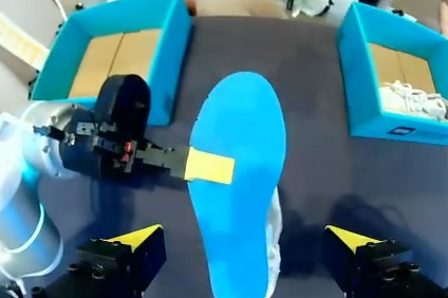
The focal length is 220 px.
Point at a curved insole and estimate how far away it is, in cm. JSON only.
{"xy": [240, 126], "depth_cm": 20.6}
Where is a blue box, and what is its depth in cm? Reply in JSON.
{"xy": [367, 25], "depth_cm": 46.3}
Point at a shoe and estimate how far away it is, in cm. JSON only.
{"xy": [402, 99], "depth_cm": 40.9}
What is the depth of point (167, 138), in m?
0.47
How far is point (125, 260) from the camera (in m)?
0.07
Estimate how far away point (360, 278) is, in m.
0.07
